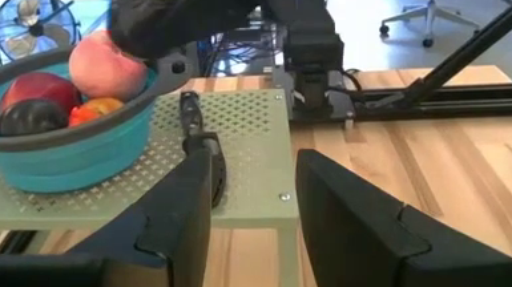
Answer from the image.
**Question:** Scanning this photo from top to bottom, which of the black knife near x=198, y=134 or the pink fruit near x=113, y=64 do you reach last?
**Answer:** The black knife.

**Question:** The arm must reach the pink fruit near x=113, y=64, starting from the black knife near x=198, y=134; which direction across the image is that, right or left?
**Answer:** Left.

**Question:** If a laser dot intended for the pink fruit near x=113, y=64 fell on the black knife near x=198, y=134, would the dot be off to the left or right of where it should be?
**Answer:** Right.

